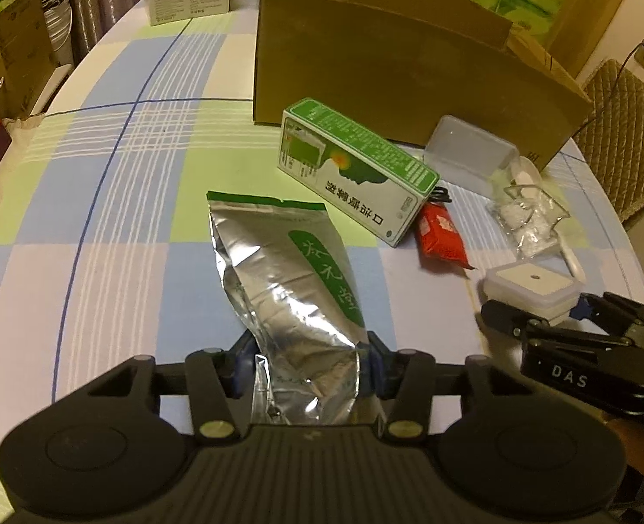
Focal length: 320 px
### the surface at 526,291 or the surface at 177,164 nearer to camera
the surface at 526,291

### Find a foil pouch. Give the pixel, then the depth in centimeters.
289,281, 13.7 centimetres

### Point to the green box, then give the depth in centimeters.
353,168, 20.6 centimetres

